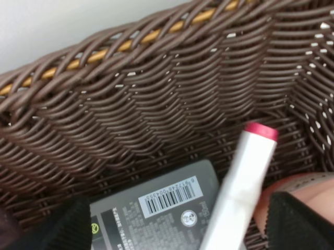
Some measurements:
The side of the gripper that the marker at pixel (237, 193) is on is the right.
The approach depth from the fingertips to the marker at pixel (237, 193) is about 2.5 cm.
